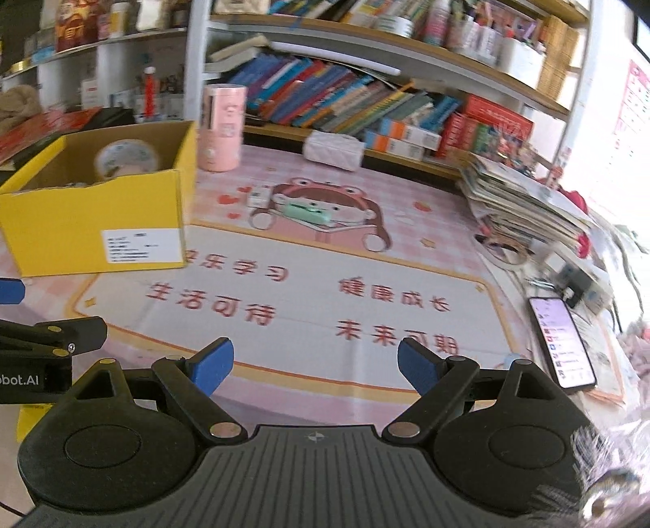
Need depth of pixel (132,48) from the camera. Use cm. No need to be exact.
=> 69 cm or so.
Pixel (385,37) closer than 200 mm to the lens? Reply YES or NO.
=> NO
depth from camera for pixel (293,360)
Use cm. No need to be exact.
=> Estimated at 25 cm.
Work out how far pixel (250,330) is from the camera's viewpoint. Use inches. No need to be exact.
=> Maybe 11 in.
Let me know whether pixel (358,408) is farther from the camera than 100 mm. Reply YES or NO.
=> YES
